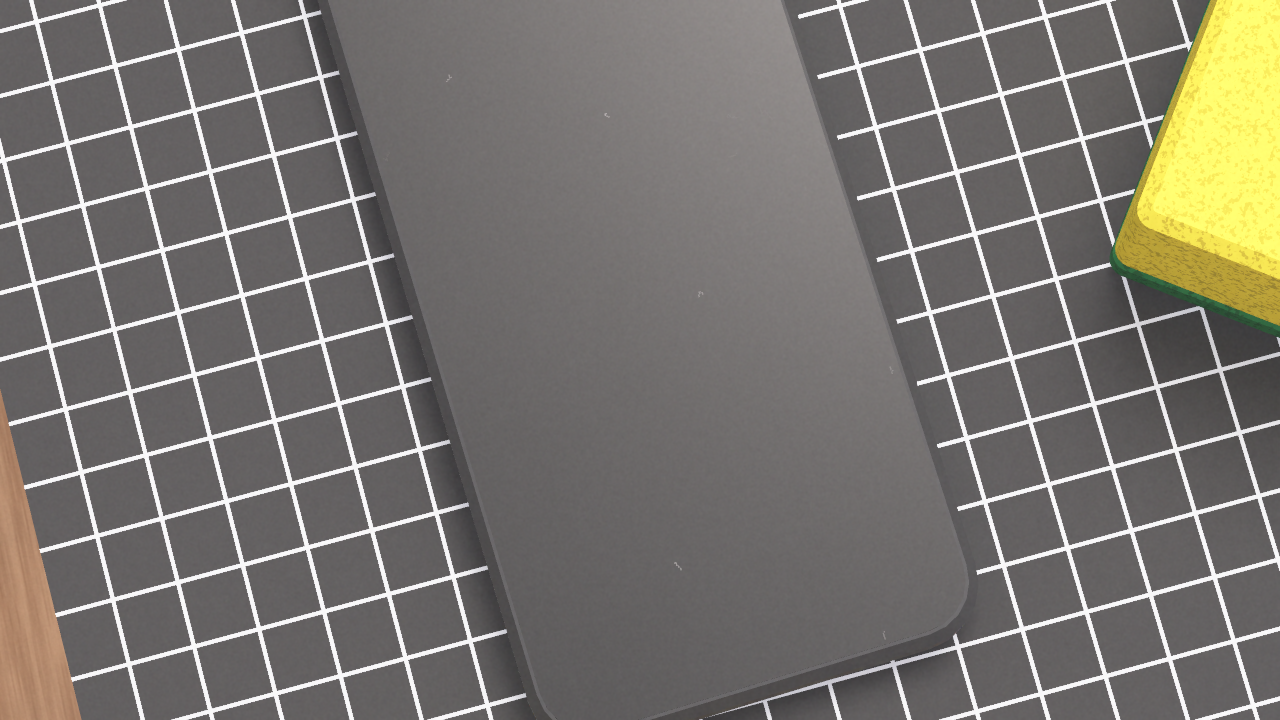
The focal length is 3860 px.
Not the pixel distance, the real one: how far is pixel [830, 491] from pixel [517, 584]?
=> It comes to 4.8 centimeters.
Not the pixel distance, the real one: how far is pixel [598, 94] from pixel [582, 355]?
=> It comes to 4.0 centimeters.
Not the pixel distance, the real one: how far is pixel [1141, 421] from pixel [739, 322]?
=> It comes to 6.2 centimeters.
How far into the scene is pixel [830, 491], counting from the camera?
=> 56.6 centimeters, roughly.
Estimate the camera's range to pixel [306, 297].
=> Approximately 58.0 centimeters.
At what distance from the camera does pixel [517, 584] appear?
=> Around 56.4 centimeters.
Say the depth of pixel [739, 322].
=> 57.1 centimeters or so.
